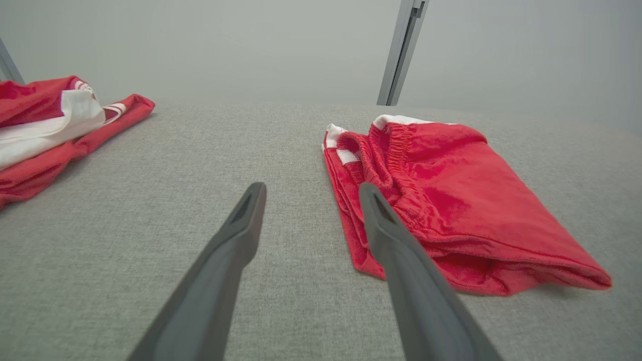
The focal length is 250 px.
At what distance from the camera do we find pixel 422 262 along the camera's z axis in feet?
0.23

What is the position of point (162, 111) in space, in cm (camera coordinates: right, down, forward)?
(-21.2, -8.5, 32.5)

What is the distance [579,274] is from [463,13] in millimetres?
659

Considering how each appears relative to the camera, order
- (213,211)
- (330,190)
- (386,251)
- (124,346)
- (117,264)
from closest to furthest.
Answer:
1. (386,251)
2. (124,346)
3. (117,264)
4. (213,211)
5. (330,190)

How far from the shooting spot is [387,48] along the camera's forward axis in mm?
621

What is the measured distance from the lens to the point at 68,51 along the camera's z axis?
1.906 ft

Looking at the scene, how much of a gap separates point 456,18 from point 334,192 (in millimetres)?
635

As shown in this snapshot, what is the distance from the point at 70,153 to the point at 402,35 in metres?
0.67

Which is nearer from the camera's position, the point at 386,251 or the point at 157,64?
the point at 386,251

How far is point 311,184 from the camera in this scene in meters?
0.22

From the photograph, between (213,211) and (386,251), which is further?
(213,211)

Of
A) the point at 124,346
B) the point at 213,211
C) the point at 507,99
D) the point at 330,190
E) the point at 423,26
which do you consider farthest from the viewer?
the point at 507,99

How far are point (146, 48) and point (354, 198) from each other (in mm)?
687

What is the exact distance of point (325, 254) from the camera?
17.0cm

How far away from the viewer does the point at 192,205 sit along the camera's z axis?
0.20 m

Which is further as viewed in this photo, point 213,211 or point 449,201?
point 213,211

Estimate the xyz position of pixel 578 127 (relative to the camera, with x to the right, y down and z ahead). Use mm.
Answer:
(431, -78, 386)

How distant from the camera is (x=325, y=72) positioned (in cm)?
64.8

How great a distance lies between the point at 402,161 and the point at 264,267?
13.8 cm

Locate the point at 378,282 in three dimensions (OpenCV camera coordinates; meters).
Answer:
(0.038, 0.070, 0.158)

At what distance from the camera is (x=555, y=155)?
0.30 m

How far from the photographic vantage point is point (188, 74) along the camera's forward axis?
2.081 feet

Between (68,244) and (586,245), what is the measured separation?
0.40 metres
